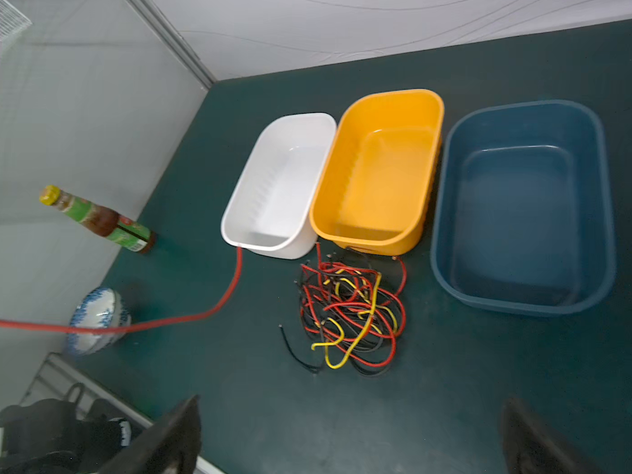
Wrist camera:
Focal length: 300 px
**Question:** Does the part of the blue tray at <523, 243> lie within pixel columns width / 2 to width?
**Answer:** Yes.

**Question:** Of right or left, which half of the picture contains the part of the blue tray at <523, 243>?
**Answer:** Right.

